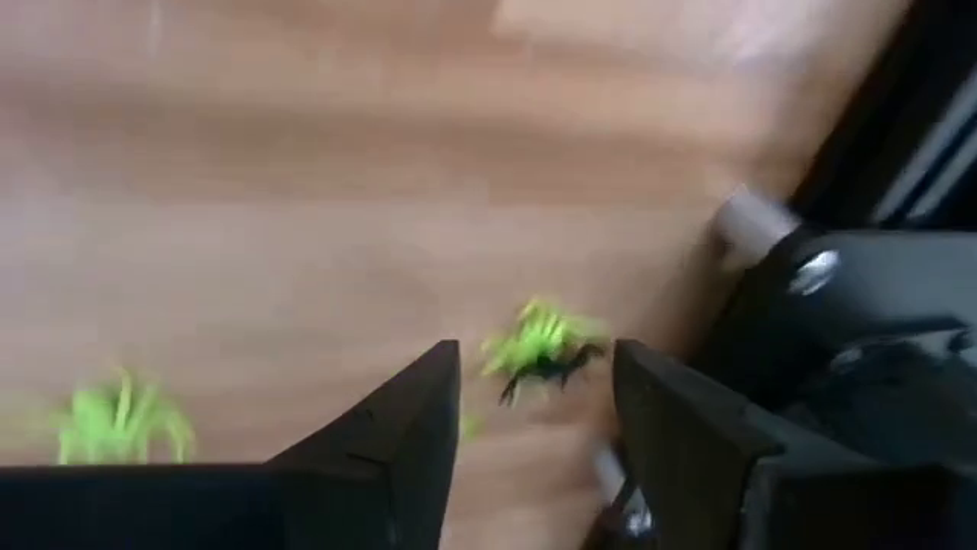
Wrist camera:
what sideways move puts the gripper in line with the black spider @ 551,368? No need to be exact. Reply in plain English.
To line the gripper up with the black spider @ 551,368, it needs to move 4 mm right.
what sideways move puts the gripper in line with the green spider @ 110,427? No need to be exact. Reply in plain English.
To line the gripper up with the green spider @ 110,427, it needs to move 93 mm left.
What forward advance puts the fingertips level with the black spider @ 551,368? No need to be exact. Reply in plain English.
In the pointing direction, the distance still to close between the jaws and the black spider @ 551,368 is 24 mm.
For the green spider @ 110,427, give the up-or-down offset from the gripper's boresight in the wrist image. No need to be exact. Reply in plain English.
In the tool frame, the green spider @ 110,427's up/down displacement from the approach line is 11 mm down.
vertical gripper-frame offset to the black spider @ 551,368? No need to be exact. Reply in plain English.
According to the wrist camera, the black spider @ 551,368 sits relative to the claw's center line at 17 mm down.
